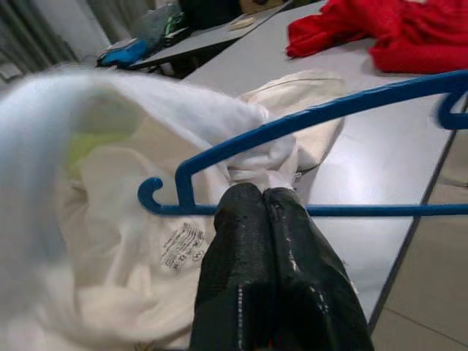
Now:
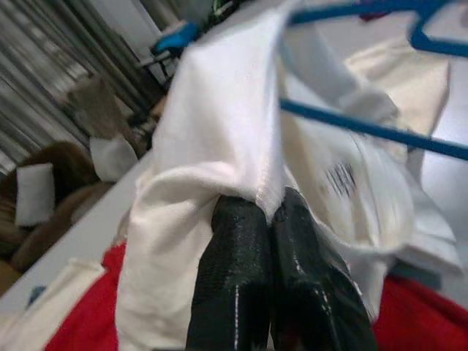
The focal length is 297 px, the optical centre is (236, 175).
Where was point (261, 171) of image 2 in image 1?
moved
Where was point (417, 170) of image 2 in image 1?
[307, 188]
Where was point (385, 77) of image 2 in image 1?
[294, 104]
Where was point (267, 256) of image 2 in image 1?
on the gripper
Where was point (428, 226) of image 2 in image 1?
hidden
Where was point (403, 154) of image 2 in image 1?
[294, 172]
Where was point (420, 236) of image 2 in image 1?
hidden
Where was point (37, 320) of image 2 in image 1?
out of view
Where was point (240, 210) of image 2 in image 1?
on the gripper
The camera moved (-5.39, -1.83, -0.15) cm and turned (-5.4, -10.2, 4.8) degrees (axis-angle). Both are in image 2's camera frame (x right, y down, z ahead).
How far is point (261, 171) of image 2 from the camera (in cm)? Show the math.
Same point in image 1: it moved, so can't triangulate
Depth ~ 8.1 cm
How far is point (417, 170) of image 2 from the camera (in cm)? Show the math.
Same point in image 1: (307, 188)
Lens distortion: small
Corrected for the turn = (307, 188) rotated by (5.4, 10.2, -4.8) degrees = (366, 151)
Parallax in x = 366 - 417 = -51 px
Pixels from centre = 366 - 236 = 130 px
Depth = (focal length * move right - pixels from centre * move ahead) / parallax = (297 * (-5.39) - 130 * (-0.15)) / (-51) = (-1600.83 - (-19.5)) / (-51) = -1581.33 / (-51) = 31.0 cm
